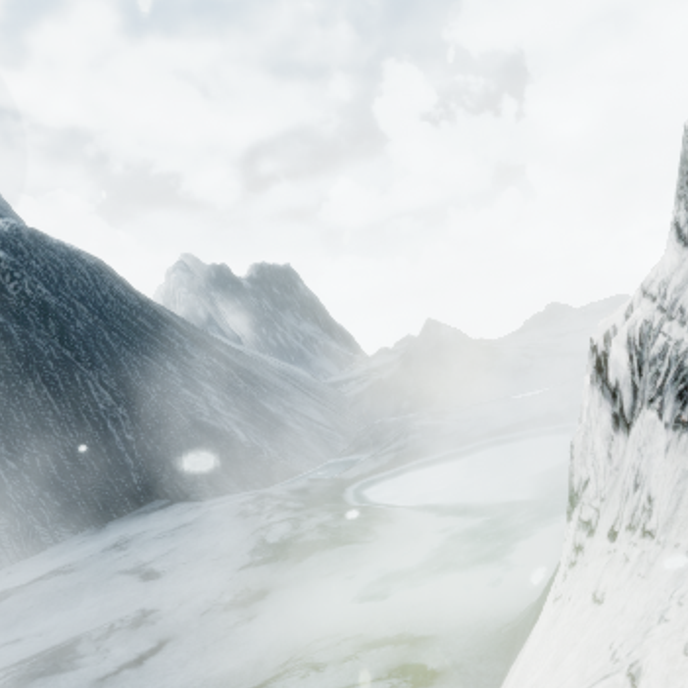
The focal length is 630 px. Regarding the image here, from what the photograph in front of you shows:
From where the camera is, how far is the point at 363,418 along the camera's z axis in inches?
1204

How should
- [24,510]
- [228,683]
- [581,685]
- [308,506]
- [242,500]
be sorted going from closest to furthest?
[581,685] < [228,683] < [308,506] < [242,500] < [24,510]

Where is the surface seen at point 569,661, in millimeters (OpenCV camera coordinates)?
(863, 1222, 2168)

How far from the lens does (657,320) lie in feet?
9.31

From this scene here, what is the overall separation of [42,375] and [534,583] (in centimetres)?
1771

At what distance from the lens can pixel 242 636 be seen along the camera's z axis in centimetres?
719

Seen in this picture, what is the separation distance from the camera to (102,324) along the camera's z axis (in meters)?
22.8

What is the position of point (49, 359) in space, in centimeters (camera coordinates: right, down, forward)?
(-859, 68, 2067)

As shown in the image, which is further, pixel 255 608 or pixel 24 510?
pixel 24 510

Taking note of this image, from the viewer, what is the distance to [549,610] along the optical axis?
9.76 ft

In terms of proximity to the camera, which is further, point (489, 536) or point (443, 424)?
point (443, 424)

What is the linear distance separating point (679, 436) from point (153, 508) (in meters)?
17.2

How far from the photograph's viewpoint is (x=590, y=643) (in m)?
2.10

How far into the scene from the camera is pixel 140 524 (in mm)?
16604

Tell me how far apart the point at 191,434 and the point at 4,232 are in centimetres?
1000

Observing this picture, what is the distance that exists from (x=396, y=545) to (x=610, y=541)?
6.77 metres

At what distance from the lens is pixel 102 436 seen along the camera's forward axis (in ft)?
63.9

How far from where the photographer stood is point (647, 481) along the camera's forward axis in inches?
93.8

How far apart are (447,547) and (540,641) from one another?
586cm

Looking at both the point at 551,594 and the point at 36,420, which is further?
the point at 36,420

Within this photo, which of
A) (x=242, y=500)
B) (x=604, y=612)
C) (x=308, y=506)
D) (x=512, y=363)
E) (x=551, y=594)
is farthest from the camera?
(x=512, y=363)

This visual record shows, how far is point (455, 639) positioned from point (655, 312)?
3678 mm

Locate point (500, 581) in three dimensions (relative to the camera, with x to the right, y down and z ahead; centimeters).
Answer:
(174, 265, 651)
